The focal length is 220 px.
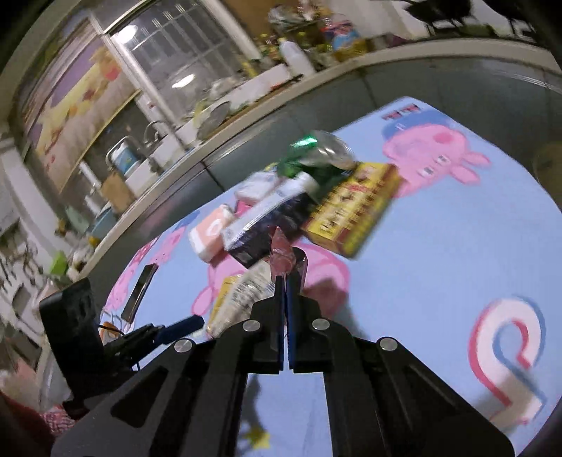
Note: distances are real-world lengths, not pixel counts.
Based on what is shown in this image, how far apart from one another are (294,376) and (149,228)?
2.959 ft

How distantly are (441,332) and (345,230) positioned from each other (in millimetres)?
128

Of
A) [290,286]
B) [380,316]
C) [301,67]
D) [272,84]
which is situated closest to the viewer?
[290,286]

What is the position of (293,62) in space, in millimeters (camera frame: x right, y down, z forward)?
(52, -814, 815)

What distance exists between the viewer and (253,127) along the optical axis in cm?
73.5

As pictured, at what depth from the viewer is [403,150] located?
262 mm

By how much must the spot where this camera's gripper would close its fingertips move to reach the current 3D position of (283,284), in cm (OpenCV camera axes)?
(0.0, -0.6, -1.3)

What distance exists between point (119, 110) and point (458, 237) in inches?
66.07

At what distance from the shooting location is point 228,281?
0.28 meters

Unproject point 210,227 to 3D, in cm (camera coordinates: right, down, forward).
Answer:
(-11.8, -0.3, 33.8)

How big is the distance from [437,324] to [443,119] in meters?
0.32

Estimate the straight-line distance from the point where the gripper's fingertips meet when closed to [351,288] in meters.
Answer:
0.08

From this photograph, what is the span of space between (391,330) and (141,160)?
1.51 m

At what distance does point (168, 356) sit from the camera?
0.06 m

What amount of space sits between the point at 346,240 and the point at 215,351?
15.6 cm

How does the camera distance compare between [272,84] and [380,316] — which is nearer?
[380,316]

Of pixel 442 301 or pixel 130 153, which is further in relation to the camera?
pixel 130 153

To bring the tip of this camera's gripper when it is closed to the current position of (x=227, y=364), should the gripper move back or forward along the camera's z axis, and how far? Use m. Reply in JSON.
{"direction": "back", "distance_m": 0.068}

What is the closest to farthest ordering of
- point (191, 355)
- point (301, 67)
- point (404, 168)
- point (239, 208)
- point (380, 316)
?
point (191, 355)
point (380, 316)
point (404, 168)
point (239, 208)
point (301, 67)

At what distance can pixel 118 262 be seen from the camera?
2.758 ft

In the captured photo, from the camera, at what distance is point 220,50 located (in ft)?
3.56

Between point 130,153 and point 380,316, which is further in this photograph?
point 130,153

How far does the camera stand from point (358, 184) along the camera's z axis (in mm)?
232

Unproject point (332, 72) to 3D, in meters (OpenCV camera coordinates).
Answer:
(0.201, -0.629, 0.681)

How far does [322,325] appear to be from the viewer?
0.08m

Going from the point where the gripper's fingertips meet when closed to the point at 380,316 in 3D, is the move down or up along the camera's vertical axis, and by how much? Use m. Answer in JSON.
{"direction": "down", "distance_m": 0.034}

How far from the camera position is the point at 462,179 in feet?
0.57
